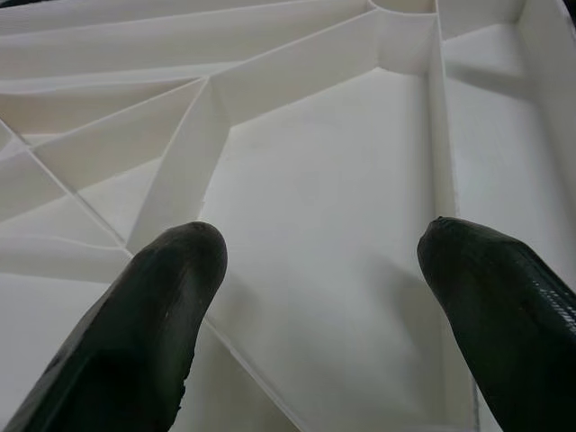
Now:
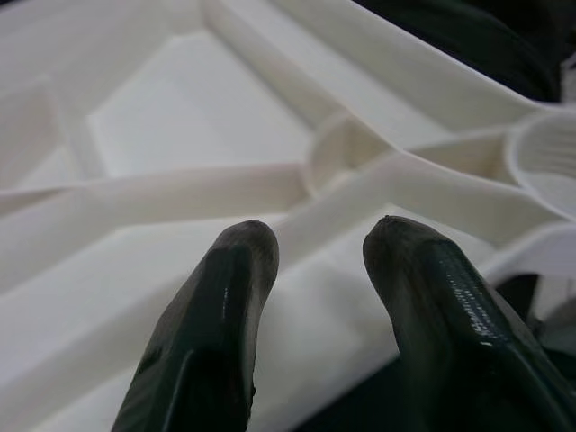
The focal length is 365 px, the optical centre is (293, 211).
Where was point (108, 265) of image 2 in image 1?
hidden
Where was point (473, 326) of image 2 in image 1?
on the gripper
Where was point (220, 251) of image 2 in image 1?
on the gripper
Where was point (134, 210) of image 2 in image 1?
hidden
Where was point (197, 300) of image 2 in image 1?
on the gripper
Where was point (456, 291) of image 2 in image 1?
on the gripper
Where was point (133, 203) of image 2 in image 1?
hidden
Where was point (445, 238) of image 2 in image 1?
on the gripper
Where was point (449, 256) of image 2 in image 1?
on the gripper
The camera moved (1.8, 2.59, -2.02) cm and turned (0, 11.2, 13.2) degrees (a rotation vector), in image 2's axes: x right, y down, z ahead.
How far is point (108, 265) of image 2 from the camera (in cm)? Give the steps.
Same point in image 1: hidden, so can't triangulate
Depth: about 14.4 cm
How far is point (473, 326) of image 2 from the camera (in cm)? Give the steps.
Same point in image 1: it moves with the camera, so can't triangulate
Depth: about 5.7 cm
